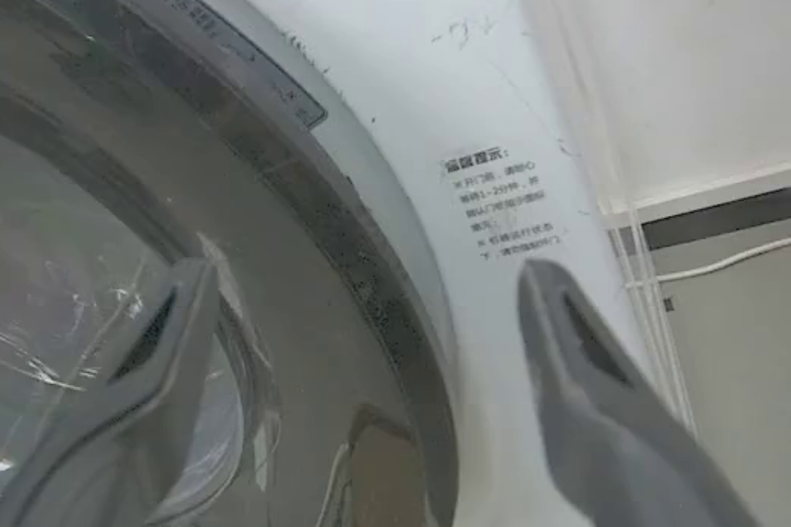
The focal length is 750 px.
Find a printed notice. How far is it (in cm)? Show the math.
Pixel: (491, 178)
Edge pixels: (464, 214), (543, 186)
Apparent span = √((543 − 464)² + (214 − 186)²) = 84 px
Actual span ≈ 2.9 cm
Distance = focal length × actual span / apparent span = 750 × 2.9 / 84 = 25.9 cm
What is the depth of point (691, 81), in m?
0.757
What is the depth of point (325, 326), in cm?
25.3
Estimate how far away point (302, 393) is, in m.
0.285
